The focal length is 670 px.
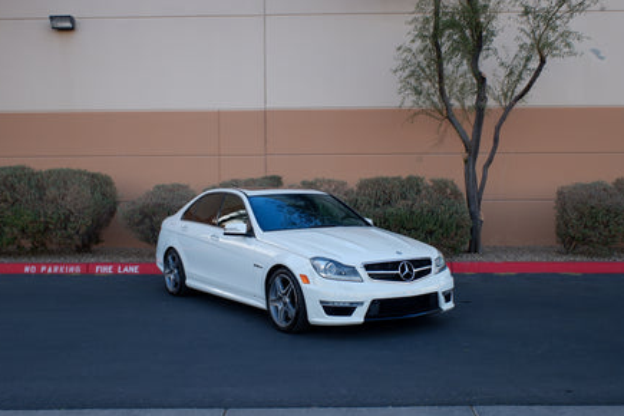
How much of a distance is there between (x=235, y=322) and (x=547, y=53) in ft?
24.9

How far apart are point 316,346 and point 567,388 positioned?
89.9 inches

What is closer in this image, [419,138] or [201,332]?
[201,332]

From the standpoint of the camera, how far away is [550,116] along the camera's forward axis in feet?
45.1

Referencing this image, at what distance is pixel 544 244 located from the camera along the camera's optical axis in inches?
543

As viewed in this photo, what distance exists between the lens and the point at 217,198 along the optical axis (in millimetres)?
8537

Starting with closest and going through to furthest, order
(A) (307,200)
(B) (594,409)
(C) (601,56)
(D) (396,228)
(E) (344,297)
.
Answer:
(B) (594,409) < (E) (344,297) < (A) (307,200) < (D) (396,228) < (C) (601,56)

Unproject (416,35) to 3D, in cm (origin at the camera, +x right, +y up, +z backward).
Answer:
(186, 308, -1196)

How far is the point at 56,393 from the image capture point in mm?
5087

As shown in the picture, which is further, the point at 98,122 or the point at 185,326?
the point at 98,122

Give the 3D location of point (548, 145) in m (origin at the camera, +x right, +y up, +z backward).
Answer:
(4.84, 1.28, -13.75)

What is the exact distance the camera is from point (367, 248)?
269 inches

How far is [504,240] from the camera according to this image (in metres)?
13.8

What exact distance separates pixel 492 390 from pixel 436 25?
7.94 meters

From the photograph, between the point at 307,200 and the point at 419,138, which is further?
the point at 419,138

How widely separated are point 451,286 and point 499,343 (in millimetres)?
813

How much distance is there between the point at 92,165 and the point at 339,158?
17.0 ft

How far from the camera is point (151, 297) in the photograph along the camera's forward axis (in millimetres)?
8935

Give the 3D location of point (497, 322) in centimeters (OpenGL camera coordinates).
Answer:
(204, -126, -737)

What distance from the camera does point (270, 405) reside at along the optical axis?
4.81 m

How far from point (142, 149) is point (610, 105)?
31.7 ft

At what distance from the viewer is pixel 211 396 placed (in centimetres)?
501

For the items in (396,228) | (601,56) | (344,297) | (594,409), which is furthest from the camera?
(601,56)
